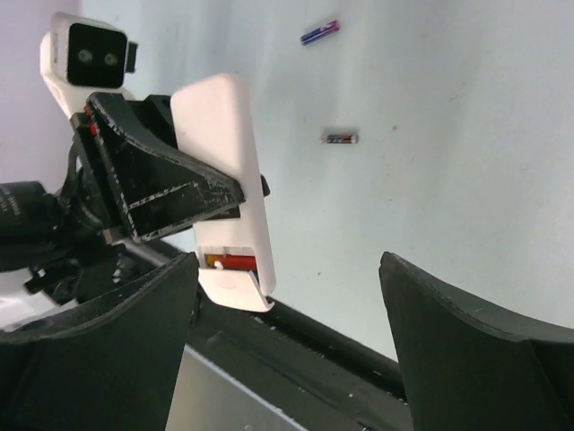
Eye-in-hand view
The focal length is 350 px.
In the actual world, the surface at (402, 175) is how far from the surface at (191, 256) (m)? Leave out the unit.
0.270
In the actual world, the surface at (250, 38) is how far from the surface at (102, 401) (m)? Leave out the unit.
0.431
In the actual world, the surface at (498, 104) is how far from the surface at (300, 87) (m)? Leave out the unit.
0.202
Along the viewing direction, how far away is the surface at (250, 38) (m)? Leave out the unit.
0.421
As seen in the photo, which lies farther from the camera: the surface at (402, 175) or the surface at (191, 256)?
surface at (402, 175)
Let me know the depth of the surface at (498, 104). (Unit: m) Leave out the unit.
0.303
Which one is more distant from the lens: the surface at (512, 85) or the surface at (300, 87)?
surface at (300, 87)
